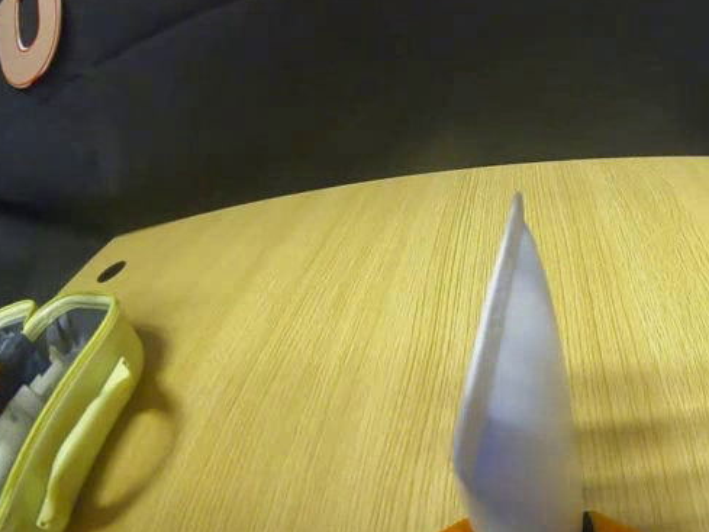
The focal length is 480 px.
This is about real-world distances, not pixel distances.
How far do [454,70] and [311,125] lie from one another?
0.181 m

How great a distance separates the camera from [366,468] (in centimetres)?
23.7

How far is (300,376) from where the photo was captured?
0.323 meters

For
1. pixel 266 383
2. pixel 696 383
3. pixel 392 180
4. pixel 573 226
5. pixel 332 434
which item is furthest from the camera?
pixel 392 180

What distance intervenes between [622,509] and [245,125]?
57.4 cm

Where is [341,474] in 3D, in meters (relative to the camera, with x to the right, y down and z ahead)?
(-0.015, 0.129, 0.239)

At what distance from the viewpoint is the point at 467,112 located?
0.480 meters

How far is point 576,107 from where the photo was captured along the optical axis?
0.439 m

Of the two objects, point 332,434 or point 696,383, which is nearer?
point 696,383

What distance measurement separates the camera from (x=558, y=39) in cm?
39.2

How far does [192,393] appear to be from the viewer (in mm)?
350

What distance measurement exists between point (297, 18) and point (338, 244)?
284 mm

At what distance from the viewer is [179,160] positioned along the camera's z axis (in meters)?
0.614

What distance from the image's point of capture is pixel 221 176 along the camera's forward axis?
62.2 cm

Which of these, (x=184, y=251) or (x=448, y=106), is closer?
(x=448, y=106)

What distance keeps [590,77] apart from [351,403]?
1.390 feet

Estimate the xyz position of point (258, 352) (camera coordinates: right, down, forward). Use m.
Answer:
(-0.079, 0.074, 0.363)

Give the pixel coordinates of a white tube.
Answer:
[518, 422]
